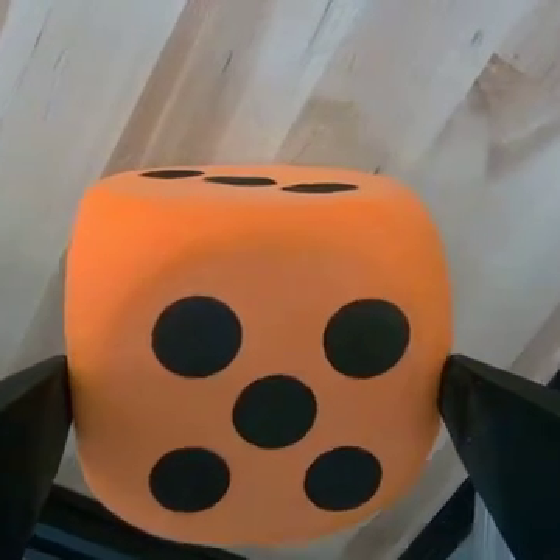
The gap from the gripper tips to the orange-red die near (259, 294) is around 0.9 inches.
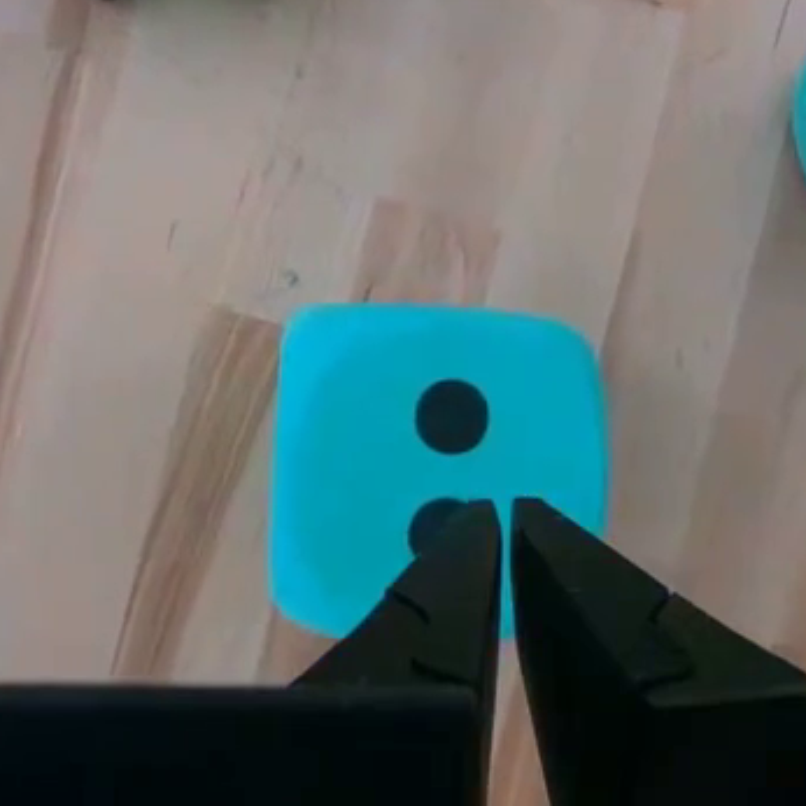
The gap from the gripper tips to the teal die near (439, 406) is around 2.5 inches.
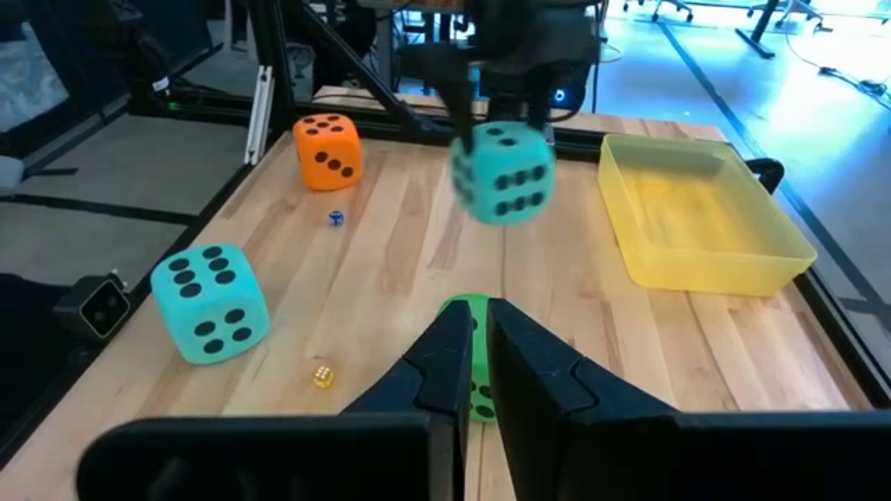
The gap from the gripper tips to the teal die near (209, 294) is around 13.4 inches.
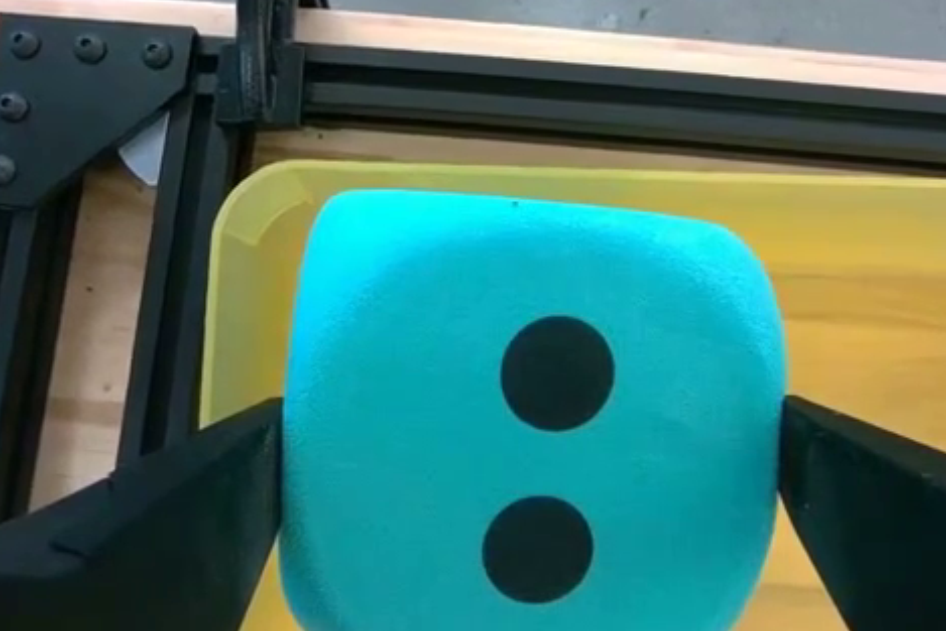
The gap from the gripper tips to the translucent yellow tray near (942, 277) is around 7.0 inches.
